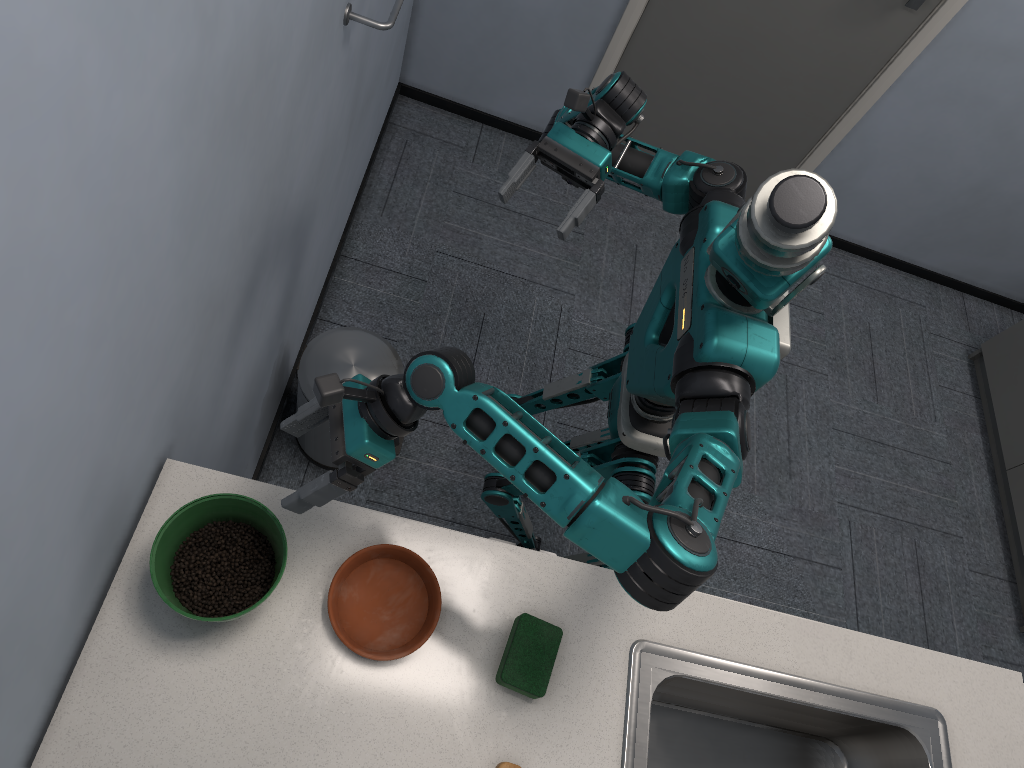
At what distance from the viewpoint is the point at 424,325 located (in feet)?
7.426

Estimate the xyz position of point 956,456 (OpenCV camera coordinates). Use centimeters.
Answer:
(163.8, 26.7, 265.6)

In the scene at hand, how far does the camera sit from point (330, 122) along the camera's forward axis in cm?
150.4

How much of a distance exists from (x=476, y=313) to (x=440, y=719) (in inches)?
61.37

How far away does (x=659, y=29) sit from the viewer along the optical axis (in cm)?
232.3

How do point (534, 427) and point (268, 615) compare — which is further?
point (268, 615)

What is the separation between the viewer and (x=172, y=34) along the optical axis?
2.046 feet

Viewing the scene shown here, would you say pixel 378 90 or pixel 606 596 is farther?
pixel 378 90

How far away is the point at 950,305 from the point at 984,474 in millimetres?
776

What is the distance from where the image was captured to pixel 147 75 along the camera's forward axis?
59.9 cm

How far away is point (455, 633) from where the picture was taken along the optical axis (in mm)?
982

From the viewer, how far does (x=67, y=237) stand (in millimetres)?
544

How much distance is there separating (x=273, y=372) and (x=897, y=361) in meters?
2.331

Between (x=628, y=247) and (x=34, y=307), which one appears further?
(x=628, y=247)

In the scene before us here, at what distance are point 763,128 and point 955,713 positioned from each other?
2.039 meters

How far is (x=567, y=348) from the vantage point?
2.379 m

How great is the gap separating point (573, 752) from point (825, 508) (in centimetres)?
171.8

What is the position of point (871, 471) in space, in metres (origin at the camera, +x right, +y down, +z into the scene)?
(1.251, 0.305, 2.509)

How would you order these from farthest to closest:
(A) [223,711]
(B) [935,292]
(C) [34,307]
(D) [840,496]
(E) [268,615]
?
1. (B) [935,292]
2. (D) [840,496]
3. (E) [268,615]
4. (A) [223,711]
5. (C) [34,307]

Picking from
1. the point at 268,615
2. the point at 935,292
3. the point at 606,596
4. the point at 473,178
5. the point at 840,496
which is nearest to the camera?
the point at 268,615

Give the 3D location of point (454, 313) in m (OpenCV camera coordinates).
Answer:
(-0.185, -0.226, 2.316)

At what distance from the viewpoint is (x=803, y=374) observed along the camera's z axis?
8.613 feet

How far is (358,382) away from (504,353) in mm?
1594
